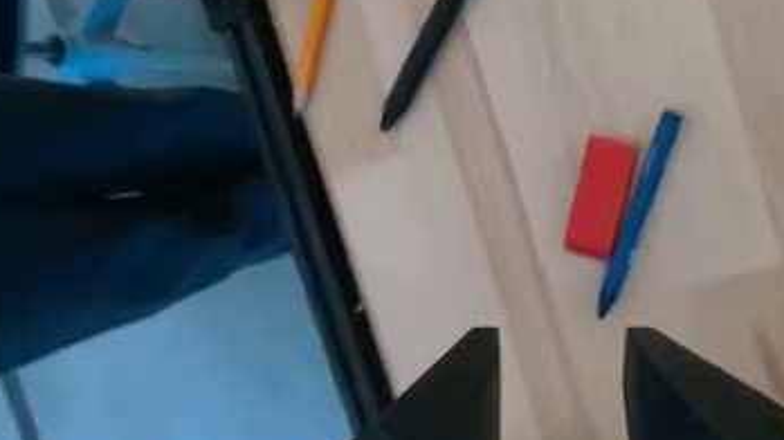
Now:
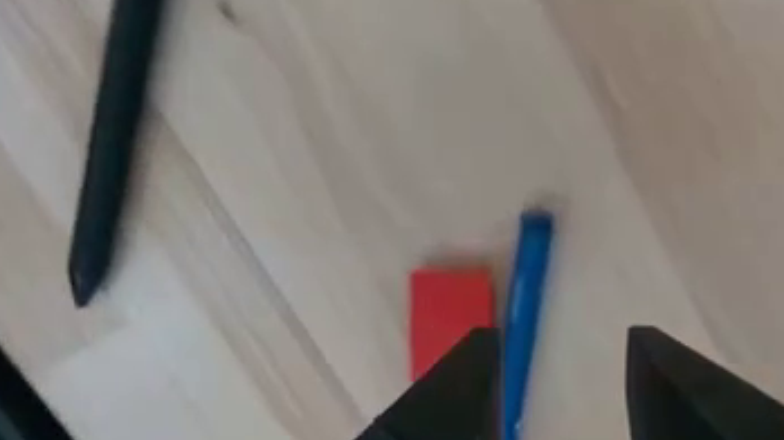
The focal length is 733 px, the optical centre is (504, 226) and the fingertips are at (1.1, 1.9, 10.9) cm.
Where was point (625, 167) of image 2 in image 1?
[734, 92]
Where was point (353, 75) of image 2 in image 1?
[582, 14]
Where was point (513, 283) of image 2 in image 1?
[649, 152]
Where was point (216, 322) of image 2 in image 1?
[459, 161]
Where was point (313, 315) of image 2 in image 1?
[520, 164]
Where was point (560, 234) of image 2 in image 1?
[685, 127]
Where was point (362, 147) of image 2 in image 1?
[577, 58]
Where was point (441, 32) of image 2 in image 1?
out of view
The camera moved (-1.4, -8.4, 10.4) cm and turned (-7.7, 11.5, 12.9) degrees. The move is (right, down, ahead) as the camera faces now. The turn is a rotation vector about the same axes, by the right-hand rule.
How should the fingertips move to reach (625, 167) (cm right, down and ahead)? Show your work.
In image 1: (734, 92)
Lens distortion: small
Without the rotation = (734, 92) rotated by (7.7, -11.5, -12.9) degrees = (540, -38)
Shift in y = -38 - 167 = -205 px
Pixels from centre = -38 - 226 = -264 px
Depth = (focal length × move down - pixels from centre × move ahead) / shift = (733 × (-8.4) - (-264) × 10.4) / (-205) = (-6157.2 - (-2745.6)) / (-205) = -3411.6 / (-205) = 16.6 cm
Right of the camera = (x - centre x) × depth / focal length = (625 - 504) × 16.6 / 733 = 2.7 cm
Down from the camera = (y - centre y) × depth / focal length = (167 - 226) × 16.6 / 733 = -1.3 cm
Offset = (right, down, depth) - fingertips = (2.7, -1.3, 16.6) - (1.1, 1.9, 10.9) = (1.6, -3.2, 5.7) cm
Would the fingertips close on that exact spot? no
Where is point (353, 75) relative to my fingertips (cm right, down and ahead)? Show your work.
In image 1: (582, 14)
Lens distortion: small
Without the rotation = (582, 14) rotated by (7.7, -11.5, -12.9) degrees = (372, -95)
Shift in y = -95 - 75 = -170 px
Pixels from centre = -95 - 226 = -321 px
Depth = (focal length × move down - pixels from centre × move ahead) / shift = (733 × (-8.4) - (-321) × 10.4) / (-170) = (-6157.2 - (-3338.4)) / (-170) = -2818.8 / (-170) = 16.6 cm
Right of the camera = (x - centre x) × depth / focal length = (353 - 504) × 16.6 / 733 = -3.4 cm
Down from the camera = (y - centre y) × depth / focal length = (75 - 226) × 16.6 / 733 = -3.4 cm
Offset = (right, down, depth) - fingertips = (-3.4, -3.4, 16.6) - (1.1, 1.9, 10.9) = (-4.5, -5.3, 5.7) cm
Would the fingertips close on that exact spot? no
